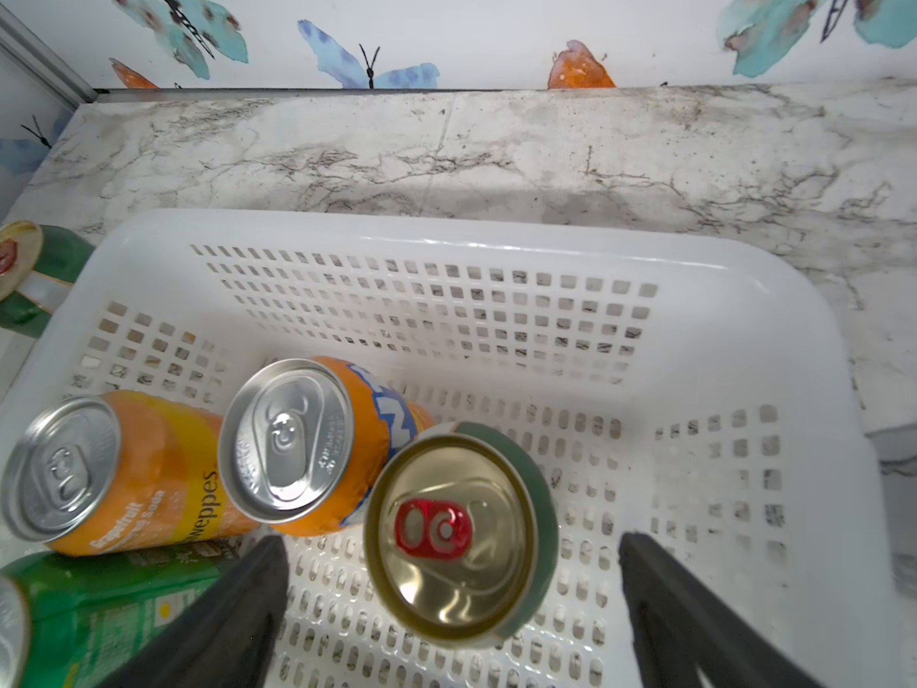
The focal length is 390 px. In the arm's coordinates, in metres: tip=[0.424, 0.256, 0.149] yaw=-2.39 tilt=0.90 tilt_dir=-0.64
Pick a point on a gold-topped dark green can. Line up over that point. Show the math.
Gold-topped dark green can: at (454, 595)
Spot straight below the gripper: (460, 556)
Error right in the picture ≈ -0.002 m
Error up in the picture ≈ -0.009 m
Picture right, in the arm's axes = (cos(yaw), sin(yaw)) = (cos(-2.39), sin(-2.39)) = (-0.731, -0.683)
Picture up, in the arm's axes = (-sin(yaw), cos(yaw)) = (0.683, -0.731)
Move = error right × picture right + error up × picture up = -0.002 × (-0.731, -0.683) + (-0.009) × (0.683, -0.731) = (-0.005, 0.008) m
New position = tip + move = (0.424, 0.256) + (-0.005, 0.008) = (0.419, 0.264) m
Distance to move = √((-0.005)² + 0.008²) = 0.009 m
Lined up before moving (within 0.02 m)? 0.009 < 0.02, so yes
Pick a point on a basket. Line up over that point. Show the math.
Basket: at (426, 238)
Spot straight below the gripper: (460, 556)
Error right in the picture ≈ -0.017 m
Error up in the picture ≈ 0.117 m
Picture right, in the arm's axes = (cos(yaw), sin(yaw)) = (cos(-2.39), sin(-2.39)) = (-0.731, -0.683)
Picture up, in the arm's axes = (-sin(yaw), cos(yaw)) = (0.683, -0.731)
Move = error right × picture right + error up × picture up = -0.017 × (-0.731, -0.683) + 0.117 × (0.683, -0.731) = (0.092, -0.074) m
New position = tip + move = (0.424, 0.256) + (0.092, -0.074) = (0.516, 0.182) m
Distance to move = √(0.092² + (-0.074)²) = 0.118 m
Lined up before moving (within 0.02 m)? 0.118 ≥ 0.02, so no
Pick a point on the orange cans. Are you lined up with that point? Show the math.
Orange cans: at (283, 441)
Spot straight below the gripper: (460, 556)
Error right in the picture ≈ -0.063 m
Error up in the picture ≈ 0.033 m
Picture right, in the arm's axes = (cos(yaw), sin(yaw)) = (cos(-2.39), sin(-2.39)) = (-0.731, -0.683)
Picture up, in the arm's axes = (-sin(yaw), cos(yaw)) = (0.683, -0.731)
Move = error right × picture right + error up × picture up = -0.063 × (-0.731, -0.683) + 0.033 × (0.683, -0.731) = (0.069, 0.019) m
New position = tip + move = (0.424, 0.256) + (0.069, 0.019) = (0.493, 0.275) m
Distance to move = √(0.069² + 0.019²) = 0.072 m
Lined up (within 0.02 m)? 0.072 ≥ 0.02, so no
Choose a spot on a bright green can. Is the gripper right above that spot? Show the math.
Bright green can: at (70, 619)
Spot straight below the gripper: (460, 556)
Error right in the picture ≈ -0.151 m
Error up in the picture ≈ -0.023 m
Picture right, in the arm's axes = (cos(yaw), sin(yaw)) = (cos(-2.39), sin(-2.39)) = (-0.731, -0.683)
Picture up, in the arm's axes = (-sin(yaw), cos(yaw)) = (0.683, -0.731)
Move = error right × picture right + error up × picture up = -0.151 × (-0.731, -0.683) + (-0.023) × (0.683, -0.731) = (0.095, 0.120) m
New position = tip + move = (0.424, 0.256) + (0.095, 0.120) = (0.519, 0.376) m
Distance to move = √(0.095² + 0.120²) = 0.153 m
Lined up (within 0.02 m)? 0.153 ≥ 0.02, so no
